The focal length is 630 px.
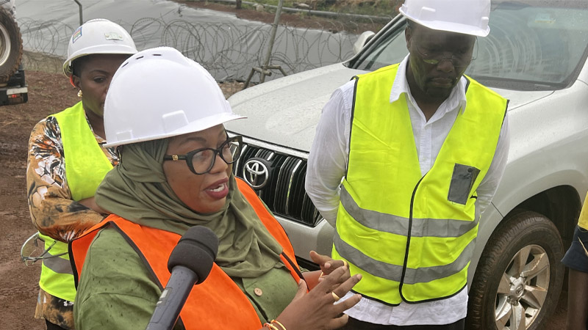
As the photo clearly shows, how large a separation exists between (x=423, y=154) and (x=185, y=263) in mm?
1663

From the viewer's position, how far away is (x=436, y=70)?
8.72 feet

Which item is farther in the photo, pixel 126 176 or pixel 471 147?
pixel 471 147

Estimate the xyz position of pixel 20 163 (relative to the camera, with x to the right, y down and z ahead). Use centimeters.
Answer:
(-363, -2, 842)

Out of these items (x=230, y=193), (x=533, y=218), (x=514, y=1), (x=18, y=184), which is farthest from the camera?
(x=18, y=184)

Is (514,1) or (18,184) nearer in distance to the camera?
(514,1)

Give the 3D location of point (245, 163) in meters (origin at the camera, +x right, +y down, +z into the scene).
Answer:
(-0.33, -0.01, 4.30)

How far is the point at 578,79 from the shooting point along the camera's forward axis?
439 cm

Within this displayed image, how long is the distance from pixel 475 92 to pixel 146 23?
12.1m

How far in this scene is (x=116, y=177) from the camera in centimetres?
202

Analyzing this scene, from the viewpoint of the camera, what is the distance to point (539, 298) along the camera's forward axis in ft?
14.1

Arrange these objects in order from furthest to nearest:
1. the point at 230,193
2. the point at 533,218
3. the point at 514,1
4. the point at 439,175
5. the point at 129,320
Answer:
1. the point at 514,1
2. the point at 533,218
3. the point at 439,175
4. the point at 230,193
5. the point at 129,320

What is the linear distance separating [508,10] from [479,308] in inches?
95.2

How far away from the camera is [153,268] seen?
5.99 feet

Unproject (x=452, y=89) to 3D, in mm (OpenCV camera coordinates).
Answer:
(684, -325, 2734)

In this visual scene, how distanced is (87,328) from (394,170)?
55.9 inches

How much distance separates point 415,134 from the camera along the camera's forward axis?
2697 mm

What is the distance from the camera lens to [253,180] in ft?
14.0

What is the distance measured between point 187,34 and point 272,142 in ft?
30.5

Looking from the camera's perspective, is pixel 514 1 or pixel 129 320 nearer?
pixel 129 320

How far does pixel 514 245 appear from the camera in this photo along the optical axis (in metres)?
3.96

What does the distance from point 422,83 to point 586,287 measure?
41.4 inches

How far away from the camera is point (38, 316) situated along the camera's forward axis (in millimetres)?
2758
